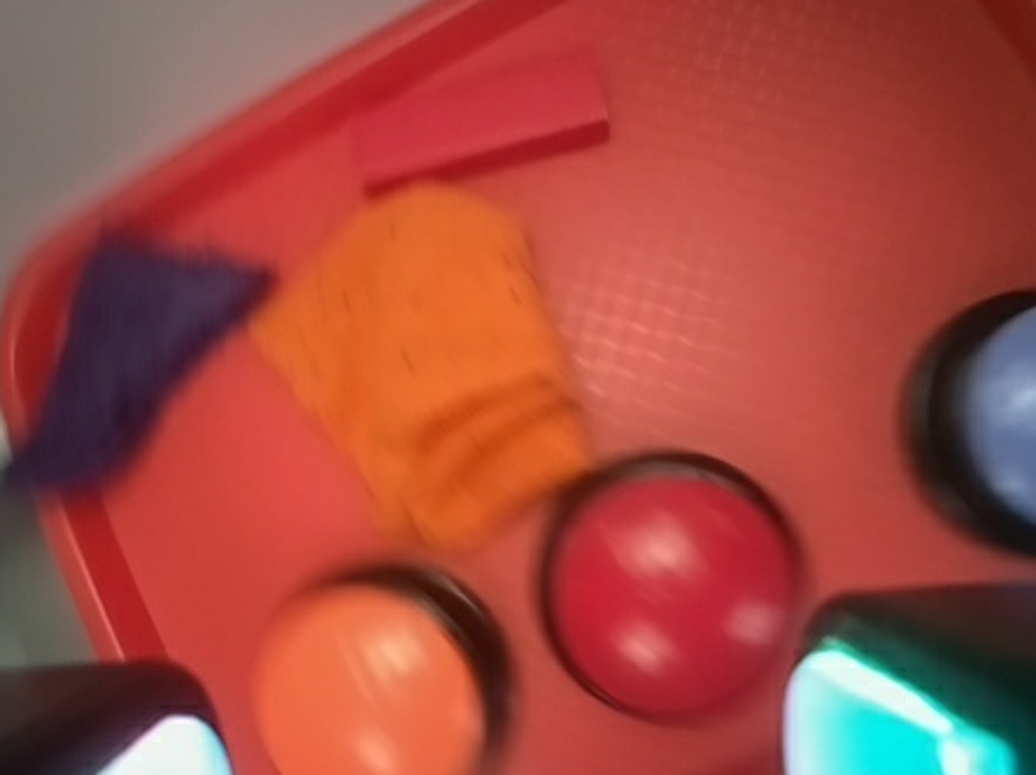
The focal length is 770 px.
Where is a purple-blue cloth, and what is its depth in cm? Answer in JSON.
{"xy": [122, 359], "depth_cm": 30.4}
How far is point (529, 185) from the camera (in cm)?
28.6
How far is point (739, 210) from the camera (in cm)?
27.5
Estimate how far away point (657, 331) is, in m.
0.275
